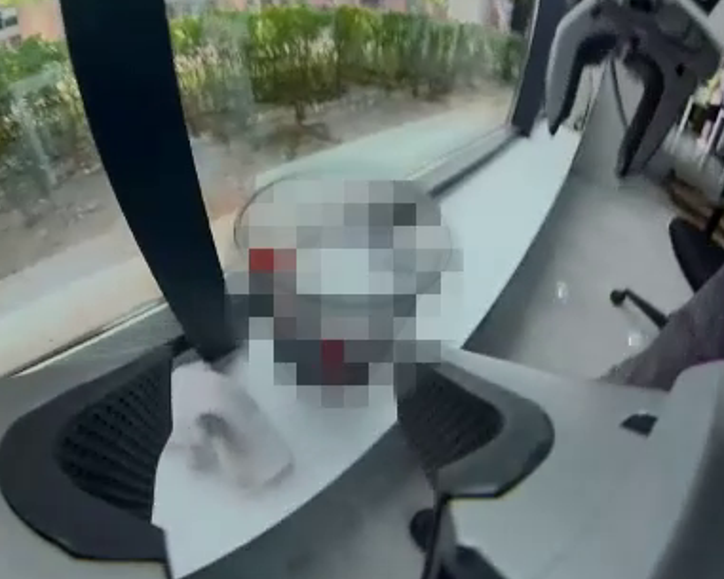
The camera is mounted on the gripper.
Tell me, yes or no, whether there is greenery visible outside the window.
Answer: Yes, there are green bushes outside the window.
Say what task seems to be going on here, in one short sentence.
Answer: A gripper seems to be reaching toward a crumpled pale cloth on a white surface.
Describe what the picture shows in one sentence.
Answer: Two dark gripper fingers hover over a white surface with a crumpled pale cloth beside a window, with a pixelated area in the middle and another gripper-like device at the upper right.
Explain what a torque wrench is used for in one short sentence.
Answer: It tightens a bolt or nut to a specific torque.
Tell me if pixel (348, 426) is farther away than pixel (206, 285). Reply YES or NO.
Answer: YES
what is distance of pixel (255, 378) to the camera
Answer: 38.1 centimeters
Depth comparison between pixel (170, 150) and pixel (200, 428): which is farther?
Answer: pixel (200, 428)
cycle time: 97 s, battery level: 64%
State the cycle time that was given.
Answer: 97 s
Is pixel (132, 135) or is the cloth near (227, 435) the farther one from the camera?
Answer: the cloth near (227, 435)
